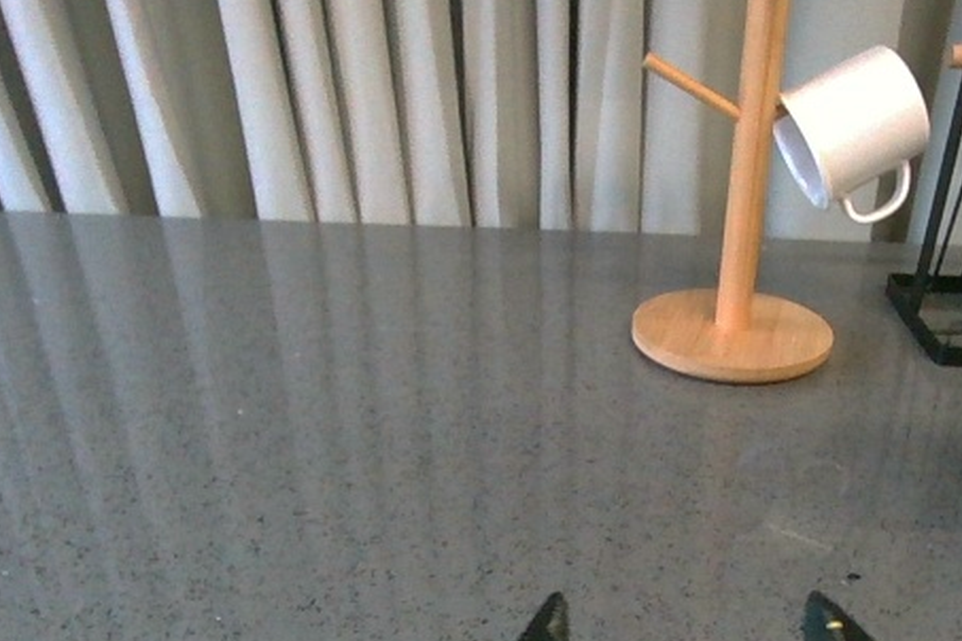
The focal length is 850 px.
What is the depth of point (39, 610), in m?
0.308
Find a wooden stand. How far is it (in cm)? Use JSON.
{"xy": [737, 226], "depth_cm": 49.5}
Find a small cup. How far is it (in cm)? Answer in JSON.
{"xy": [854, 128], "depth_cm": 45.1}
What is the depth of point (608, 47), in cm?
65.7
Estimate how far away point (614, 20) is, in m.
0.646
